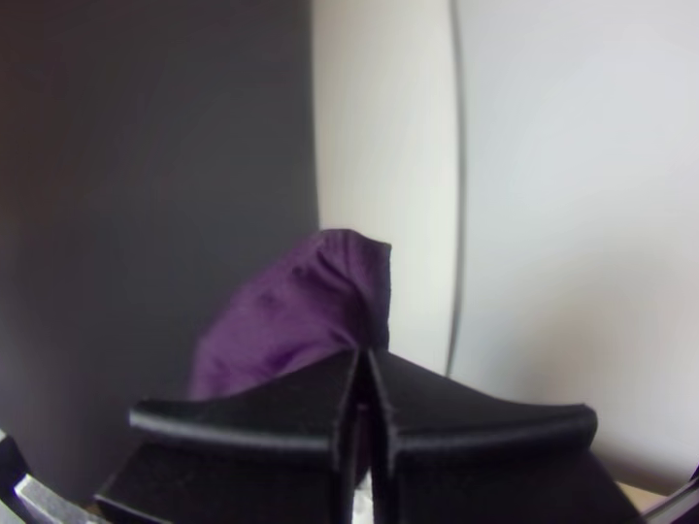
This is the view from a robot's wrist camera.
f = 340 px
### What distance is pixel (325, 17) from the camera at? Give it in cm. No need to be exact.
About 103 centimeters.

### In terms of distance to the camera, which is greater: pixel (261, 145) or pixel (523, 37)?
Pixel (261, 145).

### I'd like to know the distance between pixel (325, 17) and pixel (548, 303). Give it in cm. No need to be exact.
About 122 centimeters.

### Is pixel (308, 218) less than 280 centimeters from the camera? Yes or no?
Yes.

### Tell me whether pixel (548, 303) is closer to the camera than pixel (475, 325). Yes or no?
Yes.

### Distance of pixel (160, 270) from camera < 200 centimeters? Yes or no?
Yes.

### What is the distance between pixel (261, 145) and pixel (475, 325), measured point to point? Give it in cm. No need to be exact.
About 90 centimeters.

